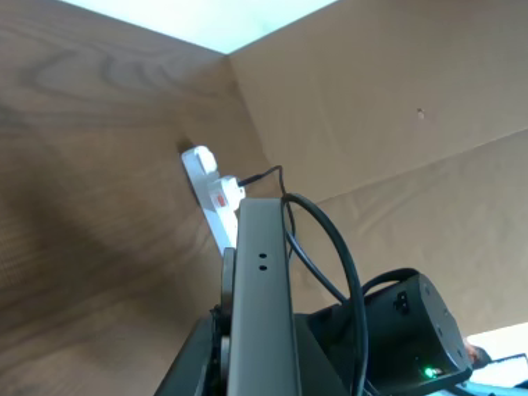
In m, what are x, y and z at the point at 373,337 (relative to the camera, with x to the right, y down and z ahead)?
(0.060, 0.076, 0.249)

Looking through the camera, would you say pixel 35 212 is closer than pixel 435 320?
No

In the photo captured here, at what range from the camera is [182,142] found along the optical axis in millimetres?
701

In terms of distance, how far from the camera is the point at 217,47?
3.258 feet

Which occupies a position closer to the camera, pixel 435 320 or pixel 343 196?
pixel 435 320

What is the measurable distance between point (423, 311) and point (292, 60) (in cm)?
87.2

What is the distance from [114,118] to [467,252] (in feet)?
2.630

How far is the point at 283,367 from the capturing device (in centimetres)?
7.7

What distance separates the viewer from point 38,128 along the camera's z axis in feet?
1.381

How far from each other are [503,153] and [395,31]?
1.132ft

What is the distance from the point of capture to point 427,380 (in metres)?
0.237

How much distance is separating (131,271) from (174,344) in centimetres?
9.7

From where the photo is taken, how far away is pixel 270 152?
1.071m

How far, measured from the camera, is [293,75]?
3.379 feet

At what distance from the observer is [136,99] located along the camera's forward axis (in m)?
0.611

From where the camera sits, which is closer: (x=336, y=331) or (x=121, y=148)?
(x=336, y=331)

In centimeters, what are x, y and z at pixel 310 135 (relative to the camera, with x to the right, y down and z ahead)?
(10.8, -14.5, 104.2)

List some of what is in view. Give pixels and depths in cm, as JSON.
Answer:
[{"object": "cardboard wall", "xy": [445, 96], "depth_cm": 94.9}]
